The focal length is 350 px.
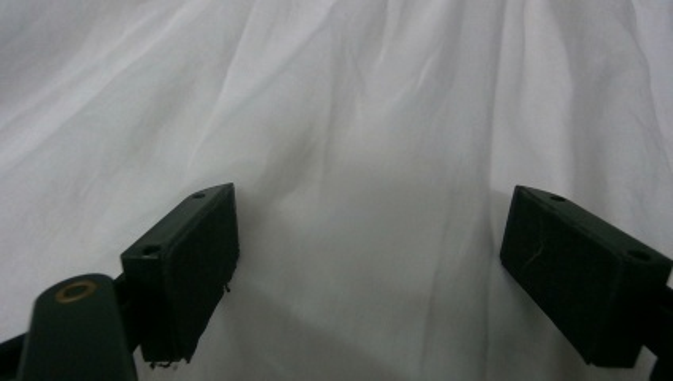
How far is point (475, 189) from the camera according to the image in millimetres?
133

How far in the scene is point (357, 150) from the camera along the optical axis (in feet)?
0.45

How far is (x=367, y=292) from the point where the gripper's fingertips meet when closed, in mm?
30

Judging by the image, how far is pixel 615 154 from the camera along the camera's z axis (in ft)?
0.44

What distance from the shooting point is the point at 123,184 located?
0.14 m

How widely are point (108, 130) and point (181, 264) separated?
0.330 ft

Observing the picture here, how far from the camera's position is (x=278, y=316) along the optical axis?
119 mm

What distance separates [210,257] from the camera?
84 mm

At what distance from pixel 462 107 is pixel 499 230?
53 mm

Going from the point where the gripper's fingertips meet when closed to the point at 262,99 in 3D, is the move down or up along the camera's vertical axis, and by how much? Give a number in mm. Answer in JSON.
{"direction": "up", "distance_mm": 44}

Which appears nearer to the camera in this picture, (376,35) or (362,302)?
(362,302)

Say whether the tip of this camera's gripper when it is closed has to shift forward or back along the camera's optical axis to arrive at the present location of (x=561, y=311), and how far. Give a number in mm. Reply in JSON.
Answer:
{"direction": "back", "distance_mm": 34}

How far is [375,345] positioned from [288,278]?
3.7cm

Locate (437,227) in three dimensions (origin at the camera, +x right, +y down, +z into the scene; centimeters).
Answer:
(3.8, 1.4, 12.8)

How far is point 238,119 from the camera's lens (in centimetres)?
14.0

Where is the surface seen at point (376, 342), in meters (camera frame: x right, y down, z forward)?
(0.014, 0.051, 0.116)

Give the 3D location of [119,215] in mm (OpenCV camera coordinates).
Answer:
(-83, 10, 131)

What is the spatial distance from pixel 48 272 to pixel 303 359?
0.10 metres

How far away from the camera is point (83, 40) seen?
0.16 meters

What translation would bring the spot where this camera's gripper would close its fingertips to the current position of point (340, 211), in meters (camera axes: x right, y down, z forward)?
(-0.007, 0.002, 0.017)

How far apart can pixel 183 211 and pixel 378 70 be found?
10.6cm

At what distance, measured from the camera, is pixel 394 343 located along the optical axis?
116 mm

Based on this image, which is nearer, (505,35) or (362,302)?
(362,302)
